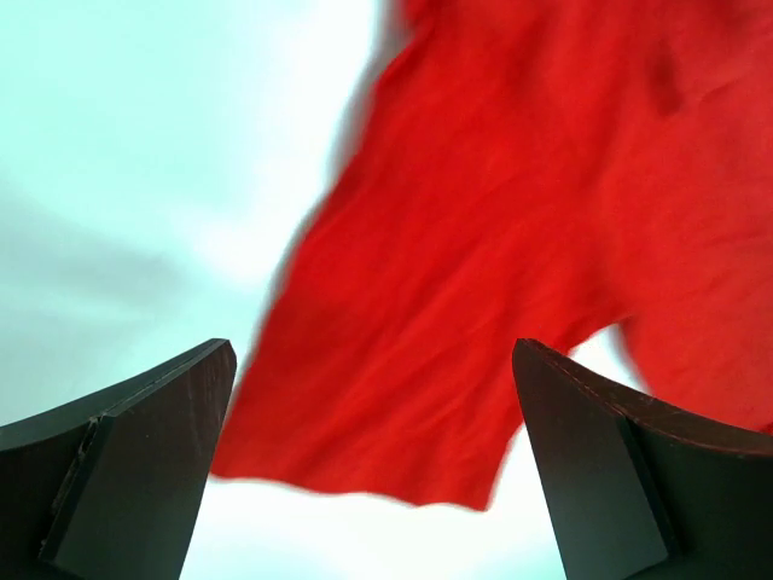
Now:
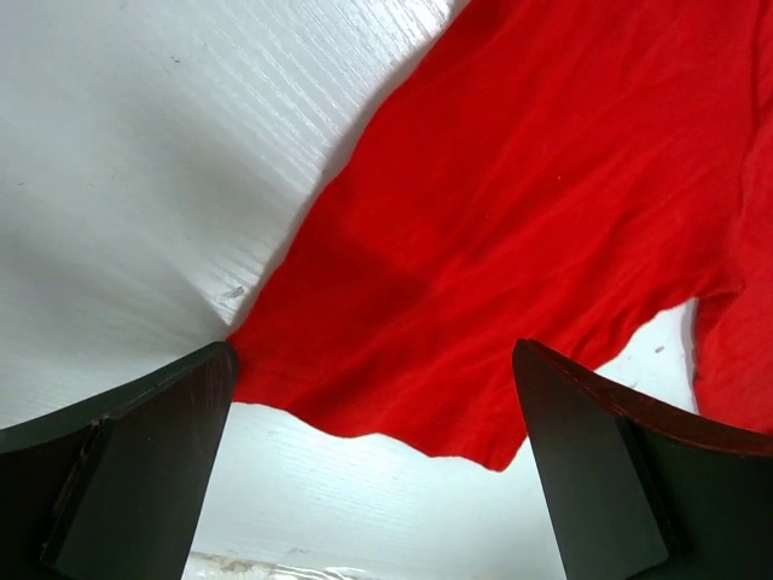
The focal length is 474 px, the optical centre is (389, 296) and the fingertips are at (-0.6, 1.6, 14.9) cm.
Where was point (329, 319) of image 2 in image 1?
[297, 398]
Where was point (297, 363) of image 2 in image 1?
[278, 437]
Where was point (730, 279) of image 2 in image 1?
[626, 306]
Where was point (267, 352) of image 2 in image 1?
[253, 432]
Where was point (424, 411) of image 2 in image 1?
[397, 465]
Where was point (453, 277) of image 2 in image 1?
[389, 350]
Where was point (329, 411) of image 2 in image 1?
[314, 473]
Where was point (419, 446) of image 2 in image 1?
[403, 497]
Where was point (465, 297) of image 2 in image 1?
[404, 364]
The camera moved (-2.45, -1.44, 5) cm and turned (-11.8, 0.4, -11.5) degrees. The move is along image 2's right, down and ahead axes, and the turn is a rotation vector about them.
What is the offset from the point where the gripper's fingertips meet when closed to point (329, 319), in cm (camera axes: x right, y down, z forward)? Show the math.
Match in image 1: (297, 398)
Lens distortion: small
Corrected for the turn = (297, 398) rotated by (11.8, -0.4, 11.5) degrees = (287, 279)
Disparity in x = 287 - 329 = -42 px
Pixels from centre = 287 - 389 = -102 px
Depth = (focal length * move right - pixels from centre * move ahead) / disparity = (474 * (-2.45) - (-102) * 5) / (-42) = (-1161.3 - (-510)) / (-42) = -651.3 / (-42) = 15.5 cm
Right of the camera = (x - centre x) * depth / focal length = (329 - 389) * 15.5 / 474 = -2.0 cm
Down from the camera = (y - centre y) * depth / focal length = (319 - 296) * 15.5 / 474 = 0.8 cm
Offset = (right, down, depth) - fingertips = (-2.0, 0.8, 15.5) - (-0.6, 1.6, 14.9) = (-1.4, -0.8, 0.6) cm
Between the fingers? maybe
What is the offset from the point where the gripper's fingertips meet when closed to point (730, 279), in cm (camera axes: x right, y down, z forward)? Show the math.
Match in image 1: (626, 306)
Lens distortion: small
Corrected for the turn = (626, 306) rotated by (11.8, -0.4, 11.5) degrees = (626, 256)
Disparity in x = 626 - 730 = -104 px
Pixels from centre = 626 - 389 = 237 px
Depth = (focal length * move right - pixels from centre * move ahead) / disparity = (474 * (-2.45) - 237 * 5) / (-104) = (-1161.3 - 1185) / (-104) = -2346.3 / (-104) = 22.6 cm
Right of the camera: about 16.5 cm
Down from the camera: about -0.8 cm
Offset = (right, down, depth) - fingertips = (16.5, -0.8, 22.6) - (-0.6, 1.6, 14.9) = (17.1, -2.4, 7.7) cm
Between the fingers? no
